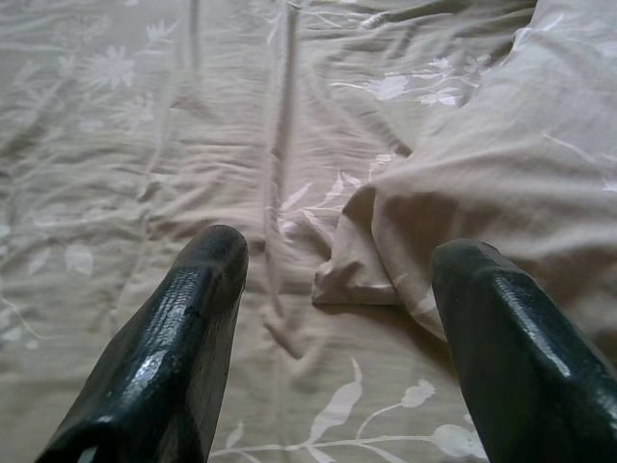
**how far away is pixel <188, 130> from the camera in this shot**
It's roughly 48.3 centimetres from the lens.

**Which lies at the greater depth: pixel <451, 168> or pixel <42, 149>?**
Farther: pixel <42, 149>

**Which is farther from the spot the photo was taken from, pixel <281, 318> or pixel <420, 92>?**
Pixel <420, 92> is farther.

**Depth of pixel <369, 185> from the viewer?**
Around 34.8 centimetres.

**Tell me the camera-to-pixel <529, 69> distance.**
I'd say 38.7 centimetres.

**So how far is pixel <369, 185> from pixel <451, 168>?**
It's about 7.1 centimetres.

